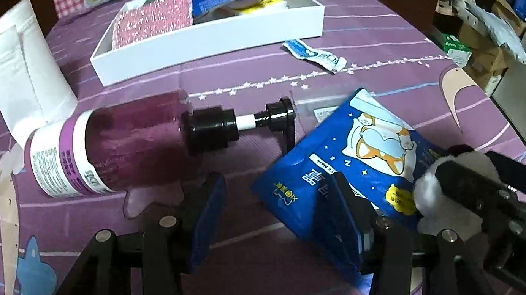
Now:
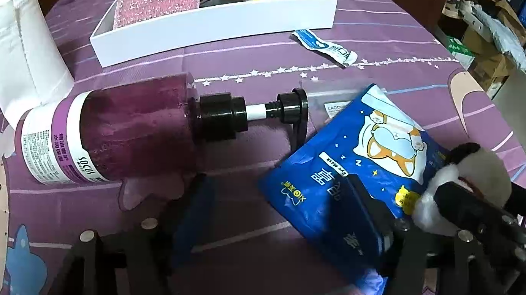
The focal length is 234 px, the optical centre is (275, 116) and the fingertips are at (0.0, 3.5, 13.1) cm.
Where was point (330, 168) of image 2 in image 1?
[320, 168]
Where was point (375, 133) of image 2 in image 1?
[363, 135]
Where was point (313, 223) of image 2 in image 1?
[306, 222]
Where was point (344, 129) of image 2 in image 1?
[333, 132]
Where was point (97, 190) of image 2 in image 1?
[103, 201]
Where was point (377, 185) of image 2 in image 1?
[367, 184]
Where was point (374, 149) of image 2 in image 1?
[363, 150]
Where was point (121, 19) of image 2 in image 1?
[119, 40]
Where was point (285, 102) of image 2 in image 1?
[273, 111]
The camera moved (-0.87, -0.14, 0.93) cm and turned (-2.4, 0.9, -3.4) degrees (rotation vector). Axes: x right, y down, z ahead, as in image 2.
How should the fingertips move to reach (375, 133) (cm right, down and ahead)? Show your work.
Match in image 1: (363, 135)
Lens distortion: too large to triangulate
Depth: about 14.9 cm
Right of the camera: about 6.8 cm
Down from the camera: about 1.2 cm
From the fingertips = (right, down, depth) - fingertips = (6.8, 1.2, 14.9) - (0.0, 3.5, 13.1) = (6.8, -2.3, 1.8) cm
Between the fingers? no
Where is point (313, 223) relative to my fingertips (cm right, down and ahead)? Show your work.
Match in image 1: (306, 222)
Lens distortion: too large to triangulate
Depth: about 11.3 cm
Right of the camera: about 2.0 cm
Down from the camera: about 5.7 cm
From the fingertips = (right, down, depth) - fingertips = (2.0, 5.7, 11.3) - (0.0, 3.5, 13.1) = (2.0, 2.2, -1.8) cm
Between the fingers? maybe
